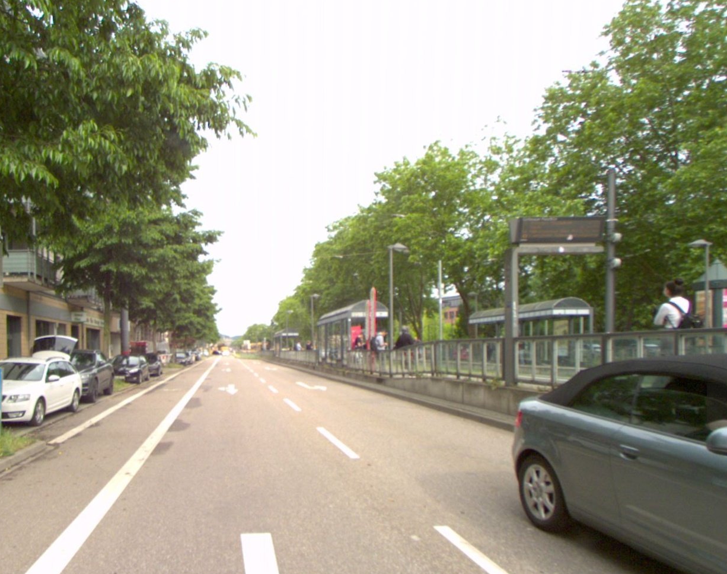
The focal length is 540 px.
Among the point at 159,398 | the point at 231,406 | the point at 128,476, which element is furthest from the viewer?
the point at 159,398

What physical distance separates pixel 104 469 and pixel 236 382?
18636 millimetres

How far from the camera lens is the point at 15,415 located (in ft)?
30.7

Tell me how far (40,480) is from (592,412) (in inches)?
253

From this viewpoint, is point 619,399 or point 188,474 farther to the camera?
point 188,474

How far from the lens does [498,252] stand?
119 ft

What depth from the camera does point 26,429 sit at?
10.2 meters

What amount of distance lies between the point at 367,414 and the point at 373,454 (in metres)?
4.64

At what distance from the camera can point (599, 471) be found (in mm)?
3977

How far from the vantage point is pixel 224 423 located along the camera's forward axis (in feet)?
38.5

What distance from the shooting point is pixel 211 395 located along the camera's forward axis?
18556 mm

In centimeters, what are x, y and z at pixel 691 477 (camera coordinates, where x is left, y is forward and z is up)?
(-168, 335, -106)

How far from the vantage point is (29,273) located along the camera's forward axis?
61.5ft

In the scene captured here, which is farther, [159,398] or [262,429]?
[159,398]

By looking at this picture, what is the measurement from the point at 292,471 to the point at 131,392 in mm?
15405

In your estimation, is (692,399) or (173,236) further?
(173,236)

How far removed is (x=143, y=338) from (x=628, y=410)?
178 ft

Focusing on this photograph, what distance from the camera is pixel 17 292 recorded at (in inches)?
794

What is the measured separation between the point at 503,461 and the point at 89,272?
19829 millimetres

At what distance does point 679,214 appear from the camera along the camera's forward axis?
1422 inches

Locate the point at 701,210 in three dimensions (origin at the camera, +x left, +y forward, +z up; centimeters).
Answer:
(-1515, 3148, 329)

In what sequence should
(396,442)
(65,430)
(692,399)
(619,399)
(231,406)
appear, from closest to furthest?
(692,399)
(619,399)
(396,442)
(65,430)
(231,406)

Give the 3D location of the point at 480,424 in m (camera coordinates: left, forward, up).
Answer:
(-2.03, 10.86, -2.65)
